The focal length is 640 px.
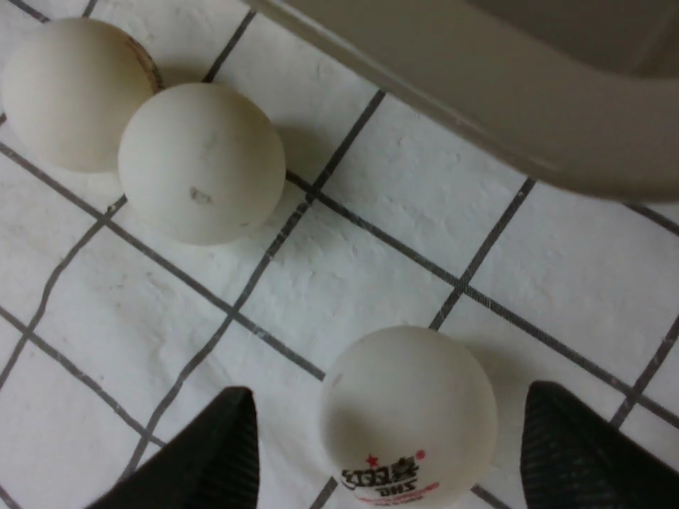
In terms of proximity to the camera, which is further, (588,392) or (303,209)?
(303,209)

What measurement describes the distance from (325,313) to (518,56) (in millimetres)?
103

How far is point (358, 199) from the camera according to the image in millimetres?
176

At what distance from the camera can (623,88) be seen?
0.08 metres

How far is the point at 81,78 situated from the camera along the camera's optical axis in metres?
0.16

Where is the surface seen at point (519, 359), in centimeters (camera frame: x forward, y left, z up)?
(15.9, -4.5, -2.6)

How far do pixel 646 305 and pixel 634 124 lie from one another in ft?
0.31

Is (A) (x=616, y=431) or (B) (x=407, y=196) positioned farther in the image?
(B) (x=407, y=196)

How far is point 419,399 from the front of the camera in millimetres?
128

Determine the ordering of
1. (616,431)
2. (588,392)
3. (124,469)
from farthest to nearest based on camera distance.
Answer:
(124,469) > (588,392) > (616,431)

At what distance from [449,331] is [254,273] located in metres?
0.06

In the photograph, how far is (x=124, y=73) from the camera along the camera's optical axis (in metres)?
0.17

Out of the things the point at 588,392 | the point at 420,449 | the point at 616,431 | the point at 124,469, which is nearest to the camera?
the point at 616,431

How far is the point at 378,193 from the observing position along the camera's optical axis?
17.5 cm

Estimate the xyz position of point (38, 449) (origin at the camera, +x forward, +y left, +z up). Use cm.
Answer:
(18.3, 8.4, -5.5)

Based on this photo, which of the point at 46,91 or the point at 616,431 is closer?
the point at 616,431

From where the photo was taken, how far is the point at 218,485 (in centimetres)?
9.4

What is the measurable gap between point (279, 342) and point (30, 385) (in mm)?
75

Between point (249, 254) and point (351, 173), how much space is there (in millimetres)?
36

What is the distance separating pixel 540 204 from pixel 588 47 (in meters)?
0.04

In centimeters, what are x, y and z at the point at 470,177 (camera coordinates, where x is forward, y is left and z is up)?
(17.0, -3.5, 2.1)

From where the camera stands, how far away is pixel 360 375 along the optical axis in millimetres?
134

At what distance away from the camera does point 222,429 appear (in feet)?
0.32
